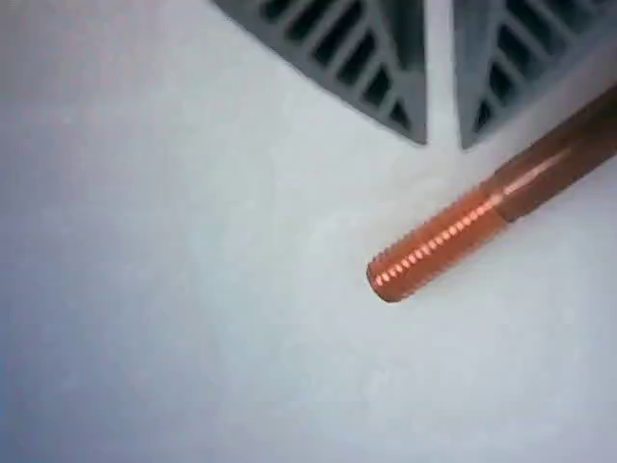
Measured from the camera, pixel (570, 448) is 15.9 cm away.
